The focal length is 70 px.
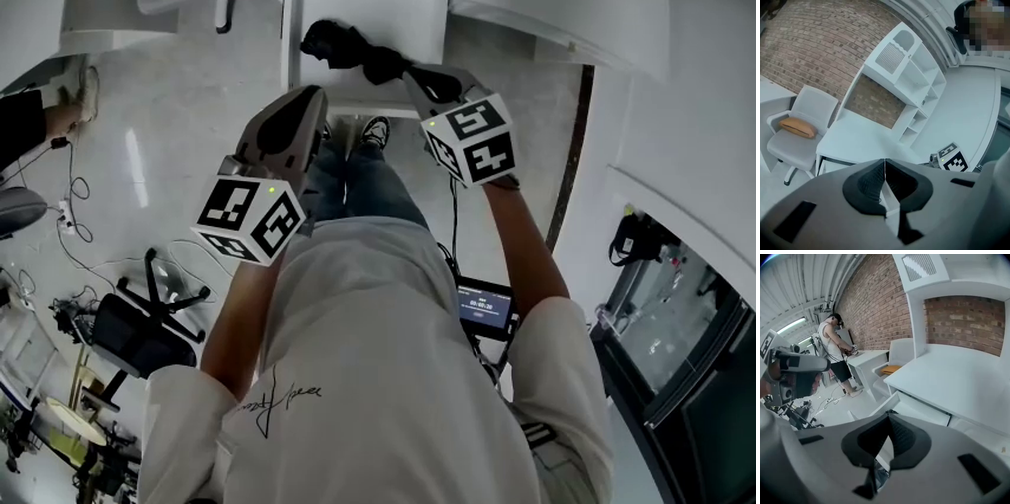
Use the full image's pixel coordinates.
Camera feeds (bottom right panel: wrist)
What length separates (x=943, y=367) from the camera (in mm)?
358

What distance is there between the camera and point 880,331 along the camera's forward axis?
105.1cm

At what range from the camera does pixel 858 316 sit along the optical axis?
1220 mm

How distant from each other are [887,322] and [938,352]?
778 millimetres

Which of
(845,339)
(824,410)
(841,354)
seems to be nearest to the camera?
(841,354)

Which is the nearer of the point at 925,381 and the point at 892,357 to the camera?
the point at 925,381

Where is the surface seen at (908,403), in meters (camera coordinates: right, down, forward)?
(0.149, 0.160, 0.447)

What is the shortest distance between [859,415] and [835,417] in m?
0.536

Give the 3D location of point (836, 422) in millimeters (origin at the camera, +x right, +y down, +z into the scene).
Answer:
(-900, 778, 1089)

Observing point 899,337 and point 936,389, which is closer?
point 936,389

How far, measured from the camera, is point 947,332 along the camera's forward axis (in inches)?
17.96

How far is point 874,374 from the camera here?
1.068 meters

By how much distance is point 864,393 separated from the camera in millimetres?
1557

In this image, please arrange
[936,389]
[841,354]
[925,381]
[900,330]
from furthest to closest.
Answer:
[841,354], [900,330], [925,381], [936,389]

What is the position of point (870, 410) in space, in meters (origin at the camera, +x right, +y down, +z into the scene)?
(-0.248, 0.535, 1.184)

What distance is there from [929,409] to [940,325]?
70.6 cm

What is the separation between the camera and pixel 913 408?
1.394 ft

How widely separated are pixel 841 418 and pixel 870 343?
1.559m

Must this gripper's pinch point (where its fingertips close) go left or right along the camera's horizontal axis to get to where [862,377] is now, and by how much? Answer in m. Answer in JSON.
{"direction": "left", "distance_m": 0.357}

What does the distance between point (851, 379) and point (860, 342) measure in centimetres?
111.5

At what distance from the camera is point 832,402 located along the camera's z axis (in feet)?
5.054

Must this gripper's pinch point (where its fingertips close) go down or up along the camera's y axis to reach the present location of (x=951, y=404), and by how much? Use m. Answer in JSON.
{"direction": "down", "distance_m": 0.031}

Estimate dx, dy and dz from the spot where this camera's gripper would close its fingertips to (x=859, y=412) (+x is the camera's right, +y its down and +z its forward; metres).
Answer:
(-0.455, 0.525, 1.097)

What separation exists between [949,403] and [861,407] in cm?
134.9

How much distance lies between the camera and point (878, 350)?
124.4 cm

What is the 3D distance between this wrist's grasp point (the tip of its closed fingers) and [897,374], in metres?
0.341
